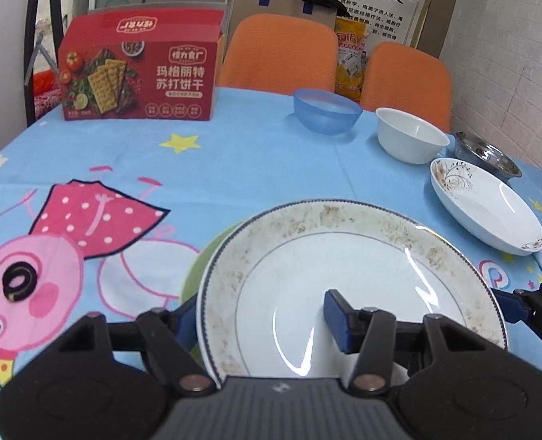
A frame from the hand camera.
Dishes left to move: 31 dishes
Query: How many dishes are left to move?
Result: 31 dishes
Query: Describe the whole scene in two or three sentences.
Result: A table covered with a colourful blue cartoon cloth holds several dishes and a red box with pictures of crackers on it. A big white dish fills the foreground next to black gripper parts, with something light green beneath it. Orange chair backs and a pale brick-patterned wall are visible behind the table.
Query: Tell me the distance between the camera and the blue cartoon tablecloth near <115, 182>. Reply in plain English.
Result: Looks like 10 in.
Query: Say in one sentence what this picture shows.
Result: A large white dish with a dark rim is tilted up close to the camera by a black gripper, over a table with a blue cartoon tablecloth.
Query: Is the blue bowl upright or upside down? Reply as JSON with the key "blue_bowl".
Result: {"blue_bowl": "upright"}
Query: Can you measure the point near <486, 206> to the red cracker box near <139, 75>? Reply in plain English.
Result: They're about 20 in apart.
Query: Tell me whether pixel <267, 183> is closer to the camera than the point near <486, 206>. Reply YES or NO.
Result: YES
